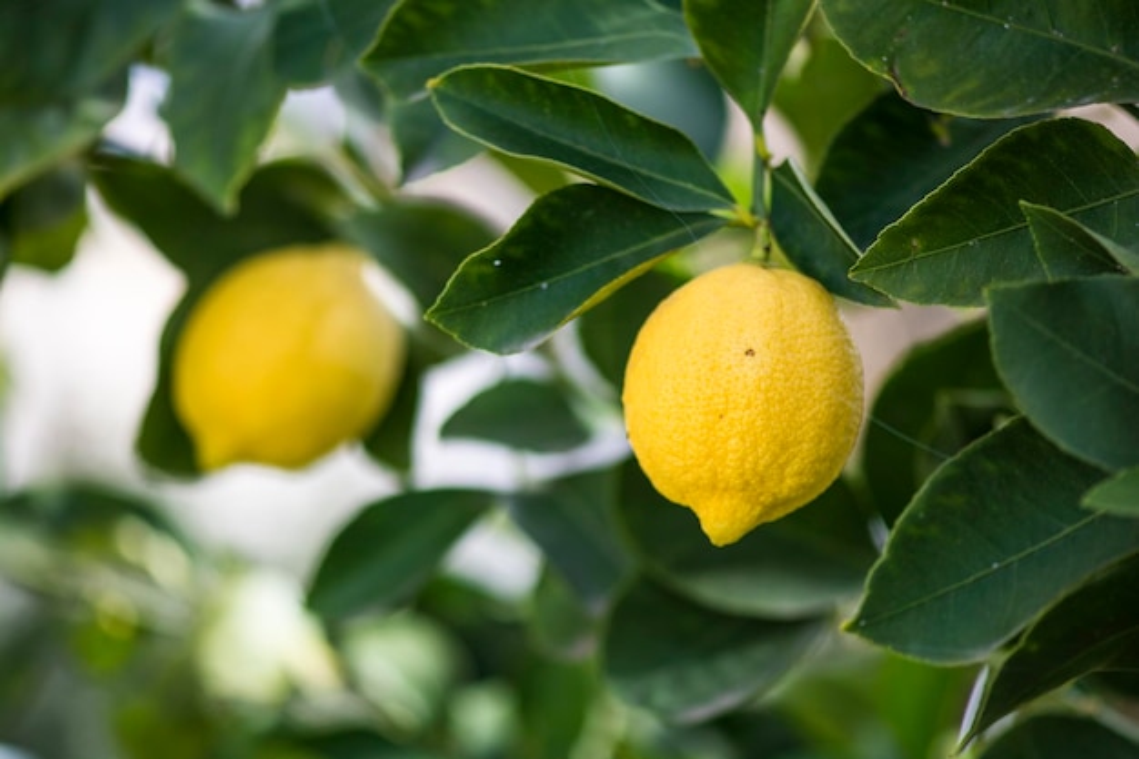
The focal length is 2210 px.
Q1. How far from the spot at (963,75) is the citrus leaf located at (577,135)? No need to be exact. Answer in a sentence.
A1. The vector from the citrus leaf located at (577,135) to the spot at (963,75) has a length of 4 inches.

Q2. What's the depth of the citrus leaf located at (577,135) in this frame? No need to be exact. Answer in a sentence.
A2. The distance between the lens and the citrus leaf located at (577,135) is 24 inches.

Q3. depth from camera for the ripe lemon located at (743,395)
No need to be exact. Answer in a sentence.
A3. From the lens, the ripe lemon located at (743,395) is about 24 inches away.

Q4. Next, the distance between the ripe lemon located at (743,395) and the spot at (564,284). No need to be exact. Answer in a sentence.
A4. The segment joining the ripe lemon located at (743,395) and the spot at (564,284) has a length of 2 inches.

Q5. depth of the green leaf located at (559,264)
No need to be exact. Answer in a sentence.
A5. Looking through the camera, the green leaf located at (559,264) is about 24 inches away.

